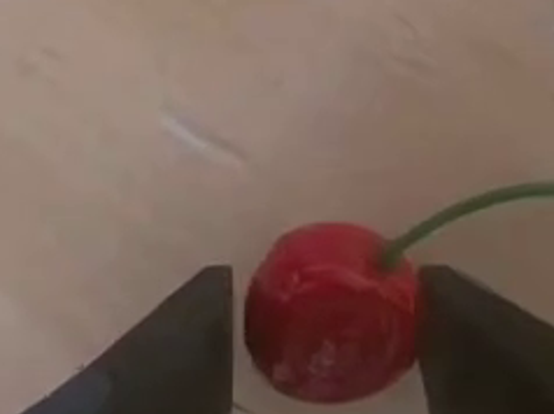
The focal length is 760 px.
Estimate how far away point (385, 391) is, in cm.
11.1
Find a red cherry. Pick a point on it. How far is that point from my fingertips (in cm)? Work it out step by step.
Where the fingertips would meet: pixel (338, 289), depth ≈ 10.9 cm
Red cherry: pixel (334, 308), depth ≈ 9.4 cm
Ahead = object depth - fingertip depth = 9.4 - 10.9 = -1.5 cm
Right of the fingertips ≈ -0.2 cm
Down from the fingertips ≈ 0.0 cm
Distance = √(ahead² + right² + down²) = √((-1.5)² + (-0.2)² + 0.0²) = 1.5 cm
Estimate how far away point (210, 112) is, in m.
0.116
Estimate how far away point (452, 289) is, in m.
0.097
